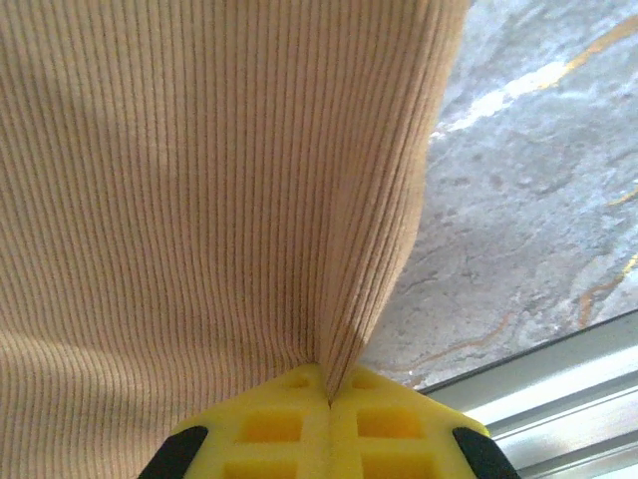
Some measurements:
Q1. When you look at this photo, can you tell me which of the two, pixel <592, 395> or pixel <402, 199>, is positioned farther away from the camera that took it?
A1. pixel <592, 395>

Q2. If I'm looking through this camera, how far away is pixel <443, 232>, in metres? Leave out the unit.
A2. 0.079

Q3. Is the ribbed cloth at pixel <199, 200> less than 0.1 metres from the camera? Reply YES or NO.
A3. YES

